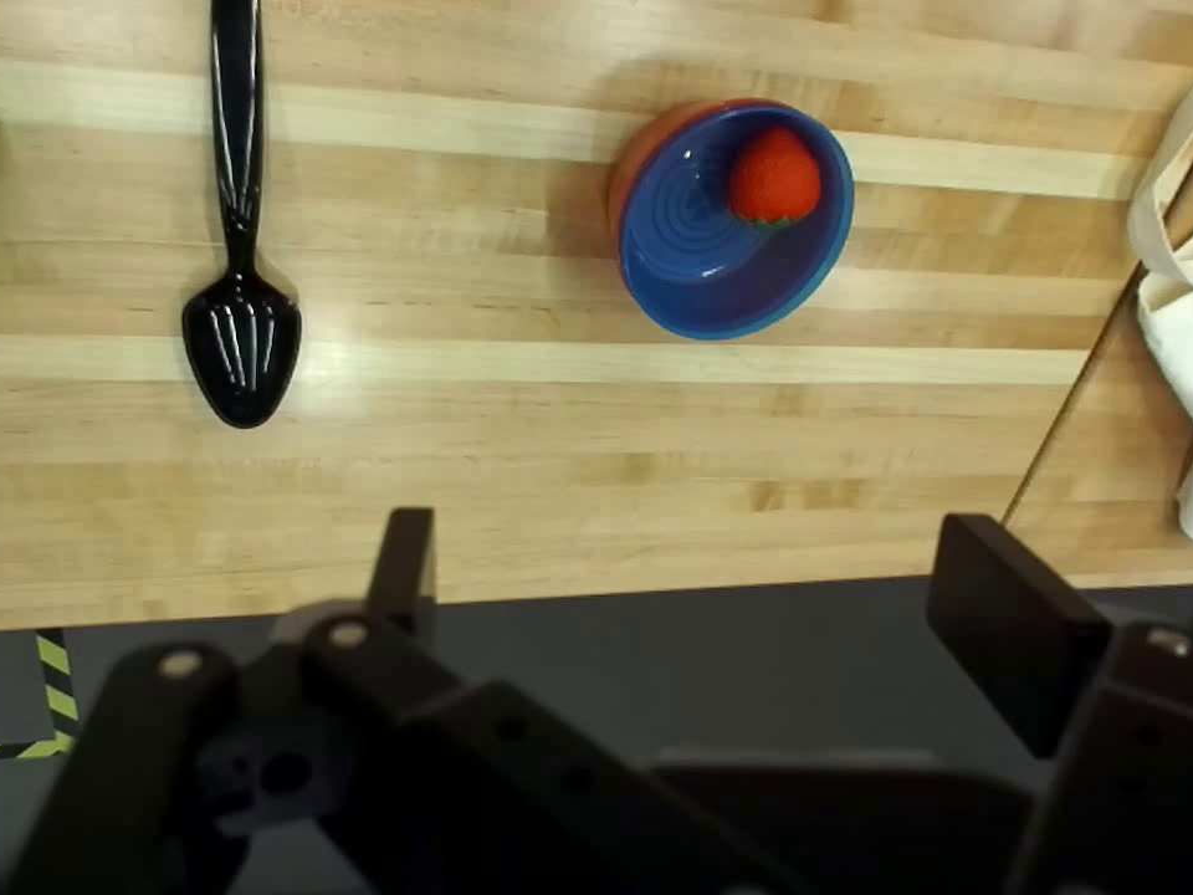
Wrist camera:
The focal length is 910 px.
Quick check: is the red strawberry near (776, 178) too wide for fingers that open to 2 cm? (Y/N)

Y

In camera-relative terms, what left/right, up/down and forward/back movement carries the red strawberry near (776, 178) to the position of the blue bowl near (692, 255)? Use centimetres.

left 2.9 / down 2.5 / forward 5.8

